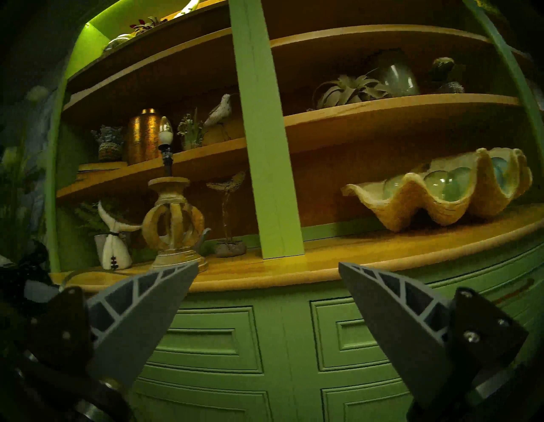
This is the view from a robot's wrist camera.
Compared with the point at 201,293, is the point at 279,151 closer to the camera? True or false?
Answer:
False
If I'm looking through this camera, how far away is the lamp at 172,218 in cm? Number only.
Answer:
45
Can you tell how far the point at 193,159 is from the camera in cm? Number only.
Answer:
58
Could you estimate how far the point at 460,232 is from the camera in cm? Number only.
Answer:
38
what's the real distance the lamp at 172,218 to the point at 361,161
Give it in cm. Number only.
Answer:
65
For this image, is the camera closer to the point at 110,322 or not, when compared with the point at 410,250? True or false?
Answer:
True
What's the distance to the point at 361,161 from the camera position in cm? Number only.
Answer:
73
